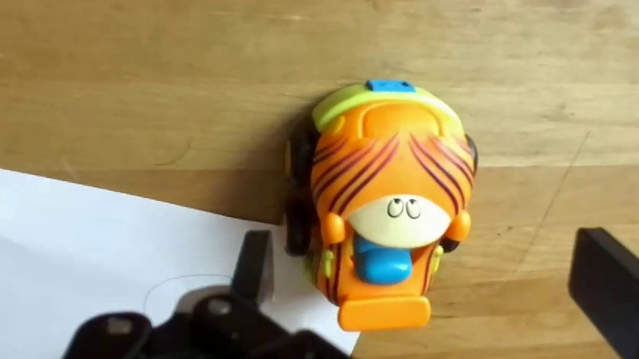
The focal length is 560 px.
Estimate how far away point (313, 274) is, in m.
0.292
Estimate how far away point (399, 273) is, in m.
0.264
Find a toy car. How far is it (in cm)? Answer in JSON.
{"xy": [380, 154], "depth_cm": 24.3}
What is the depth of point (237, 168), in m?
0.298
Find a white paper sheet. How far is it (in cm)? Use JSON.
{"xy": [11, 253], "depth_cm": 30.3}
